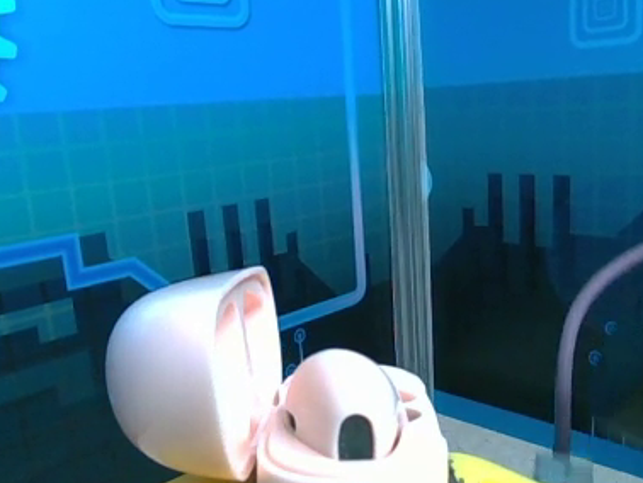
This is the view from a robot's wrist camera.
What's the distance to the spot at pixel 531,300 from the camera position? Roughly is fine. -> 80 cm.
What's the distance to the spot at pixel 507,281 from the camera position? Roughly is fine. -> 82 cm.
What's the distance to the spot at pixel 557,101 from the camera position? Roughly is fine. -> 73 cm.
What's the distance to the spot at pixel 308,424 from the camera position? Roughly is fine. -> 7 cm.
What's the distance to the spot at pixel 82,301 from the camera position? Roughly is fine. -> 61 cm.
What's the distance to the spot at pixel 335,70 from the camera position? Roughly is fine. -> 80 cm.
